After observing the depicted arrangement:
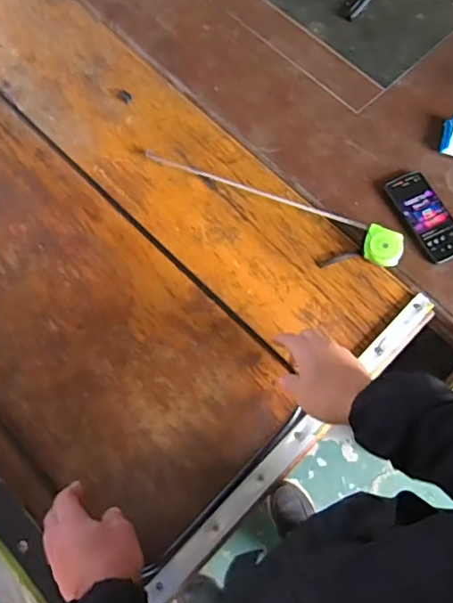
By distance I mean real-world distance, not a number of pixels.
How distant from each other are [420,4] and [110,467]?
3.391 ft

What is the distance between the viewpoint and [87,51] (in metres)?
0.955

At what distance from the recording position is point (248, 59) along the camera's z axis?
37.46 inches

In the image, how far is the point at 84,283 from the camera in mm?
804

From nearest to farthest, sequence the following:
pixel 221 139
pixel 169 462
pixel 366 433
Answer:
1. pixel 366 433
2. pixel 169 462
3. pixel 221 139

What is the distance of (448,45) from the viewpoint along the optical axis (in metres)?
0.969

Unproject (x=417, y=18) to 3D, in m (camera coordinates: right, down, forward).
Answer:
(0.383, -0.568, 1.010)

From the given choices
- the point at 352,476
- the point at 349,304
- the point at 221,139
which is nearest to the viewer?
the point at 349,304

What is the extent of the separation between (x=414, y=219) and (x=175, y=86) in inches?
18.74

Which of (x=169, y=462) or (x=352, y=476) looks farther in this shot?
(x=352, y=476)

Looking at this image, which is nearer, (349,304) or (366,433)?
(366,433)

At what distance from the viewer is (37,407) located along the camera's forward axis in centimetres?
74.9

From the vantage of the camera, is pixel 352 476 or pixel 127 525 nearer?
pixel 127 525

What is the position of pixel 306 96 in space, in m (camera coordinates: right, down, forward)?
(0.144, -0.370, 0.926)

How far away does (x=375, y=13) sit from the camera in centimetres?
101.1

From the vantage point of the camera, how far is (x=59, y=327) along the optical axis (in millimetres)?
785

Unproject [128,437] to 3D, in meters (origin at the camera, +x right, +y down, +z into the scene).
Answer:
(-0.131, 0.184, 0.734)

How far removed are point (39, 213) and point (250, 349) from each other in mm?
403

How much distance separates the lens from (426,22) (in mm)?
1006

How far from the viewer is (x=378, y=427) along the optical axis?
56.6 cm

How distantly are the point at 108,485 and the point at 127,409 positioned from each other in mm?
100

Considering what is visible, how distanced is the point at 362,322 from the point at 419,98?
0.456 metres

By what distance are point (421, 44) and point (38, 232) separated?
2.599 feet
